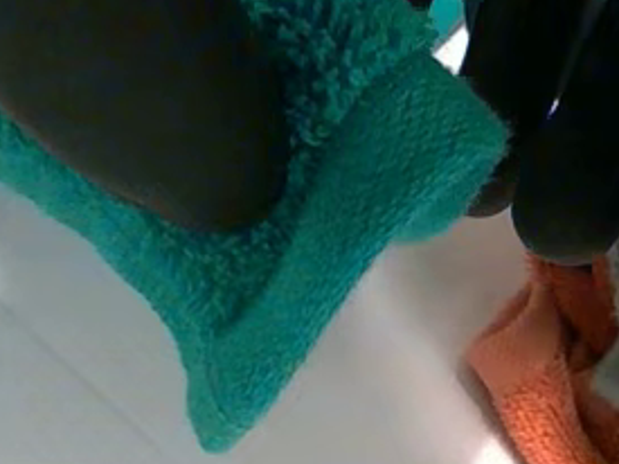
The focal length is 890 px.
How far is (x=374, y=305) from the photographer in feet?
0.796

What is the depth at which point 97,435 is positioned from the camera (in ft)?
0.583

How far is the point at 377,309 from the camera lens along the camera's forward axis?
0.242 metres

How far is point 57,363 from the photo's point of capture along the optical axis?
7.21 inches

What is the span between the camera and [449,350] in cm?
24.7

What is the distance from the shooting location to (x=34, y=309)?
0.188 metres

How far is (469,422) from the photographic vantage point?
23.4cm

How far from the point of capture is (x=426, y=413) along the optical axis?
8.94 inches

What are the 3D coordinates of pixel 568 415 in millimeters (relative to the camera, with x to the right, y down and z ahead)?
(68, 48, 226)

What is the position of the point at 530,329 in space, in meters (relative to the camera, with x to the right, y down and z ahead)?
(0.059, 0.026, 0.233)

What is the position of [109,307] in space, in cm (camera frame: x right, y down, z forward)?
(-4.2, 1.6, 19.7)

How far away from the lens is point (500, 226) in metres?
0.300
